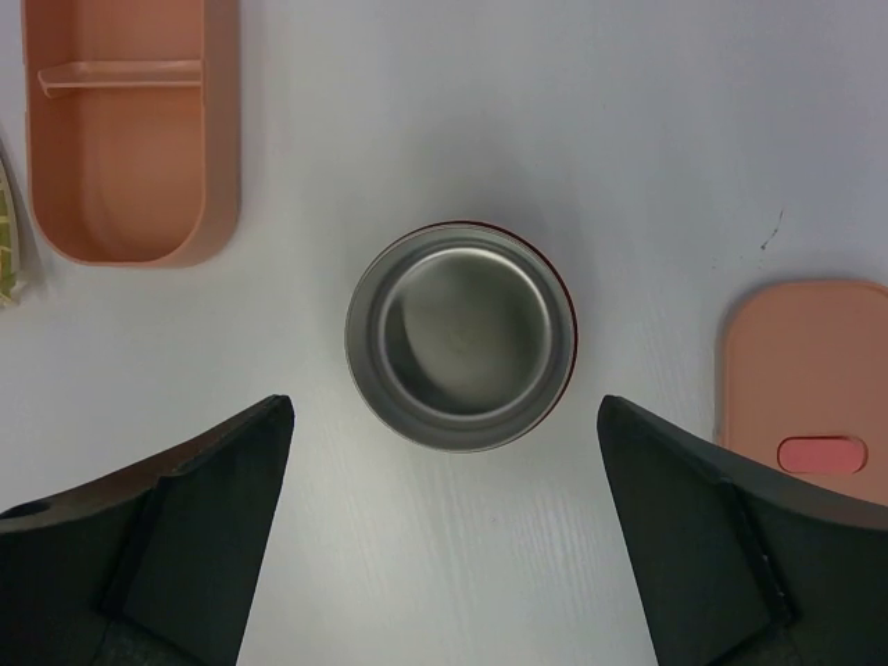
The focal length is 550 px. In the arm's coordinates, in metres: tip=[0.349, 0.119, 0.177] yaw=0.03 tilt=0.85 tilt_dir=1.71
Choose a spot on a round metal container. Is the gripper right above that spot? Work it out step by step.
Round metal container: at (461, 326)
Where the gripper would land: (481, 367)
Offset right in the image ≈ -0.011 m
Offset up in the image ≈ 0.022 m
Image right, in the arm's axes = (cos(yaw), sin(yaw)) = (cos(0.03), sin(0.03)) = (1.000, 0.030)
Image up, in the arm's axes = (-sin(yaw), cos(yaw)) = (-0.030, 1.000)
Move = offset right × image right + offset up × image up = -0.011 × (1.000, 0.030) + 0.022 × (-0.030, 1.000) = (-0.012, 0.022) m
New position = tip + move = (0.349, 0.119) + (-0.012, 0.022) = (0.337, 0.141) m
Length of the move = √((-0.012)² + 0.022²) = 0.025 m
Lined up (within 0.02 m)? 0.025 ≥ 0.02, so no
